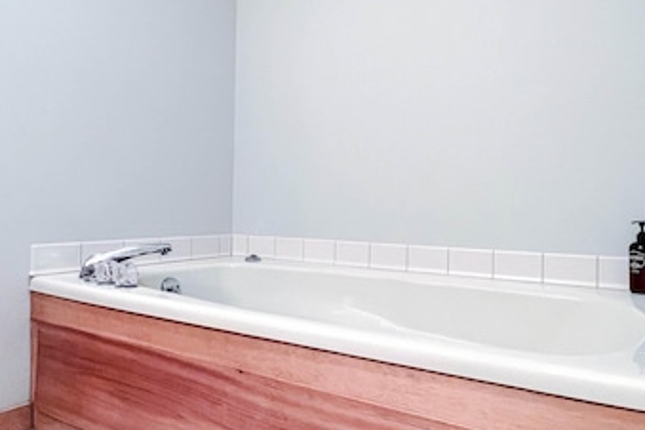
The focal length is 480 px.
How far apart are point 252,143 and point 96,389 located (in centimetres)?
131

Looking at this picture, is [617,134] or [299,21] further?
[299,21]

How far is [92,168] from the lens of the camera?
1.86 metres

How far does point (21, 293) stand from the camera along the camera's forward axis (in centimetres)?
166

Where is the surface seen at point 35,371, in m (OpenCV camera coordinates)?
(-0.97, 0.54, 1.66)

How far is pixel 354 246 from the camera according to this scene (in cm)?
201

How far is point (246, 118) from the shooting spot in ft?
7.87

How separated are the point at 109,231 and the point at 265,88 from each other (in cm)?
96

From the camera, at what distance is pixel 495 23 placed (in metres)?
1.74

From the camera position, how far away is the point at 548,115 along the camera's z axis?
1627mm

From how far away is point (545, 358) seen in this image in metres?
0.76

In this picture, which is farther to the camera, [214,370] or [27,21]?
[27,21]

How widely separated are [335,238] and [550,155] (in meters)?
0.90

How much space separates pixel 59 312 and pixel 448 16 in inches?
66.9

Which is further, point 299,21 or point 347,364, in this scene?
point 299,21

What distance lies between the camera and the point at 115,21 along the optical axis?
196cm

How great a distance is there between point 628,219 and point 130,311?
5.02 ft

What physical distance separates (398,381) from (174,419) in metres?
0.69

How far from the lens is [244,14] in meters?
2.44

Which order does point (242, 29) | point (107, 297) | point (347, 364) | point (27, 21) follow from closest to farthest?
1. point (347, 364)
2. point (107, 297)
3. point (27, 21)
4. point (242, 29)

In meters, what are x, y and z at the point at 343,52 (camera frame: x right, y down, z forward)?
(0.10, -0.67, 2.11)

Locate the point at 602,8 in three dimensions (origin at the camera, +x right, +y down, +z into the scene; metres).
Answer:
(0.90, -0.65, 1.56)

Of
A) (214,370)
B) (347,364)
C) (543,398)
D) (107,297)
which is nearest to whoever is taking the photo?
(543,398)
